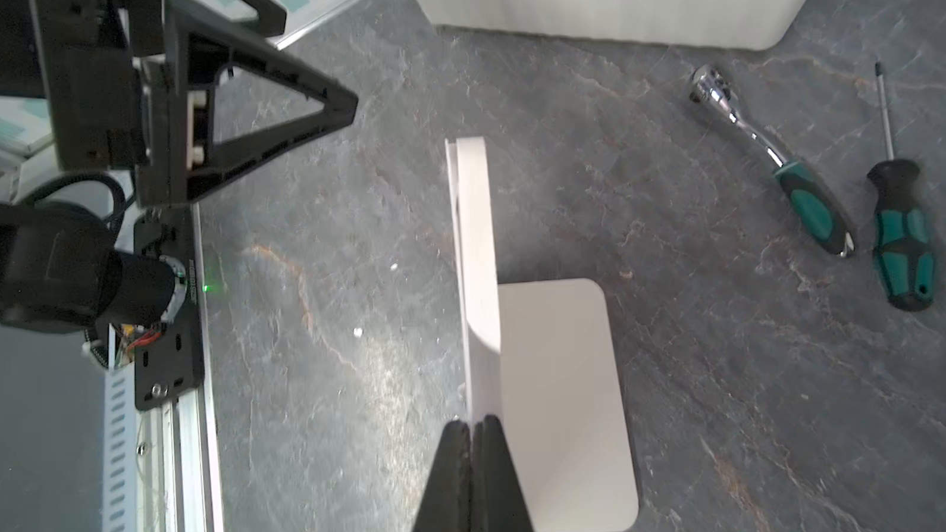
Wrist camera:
Operator: Estimate the distance from the fingertips to the screwdriver located at (905, 263).
Robot: 294 mm
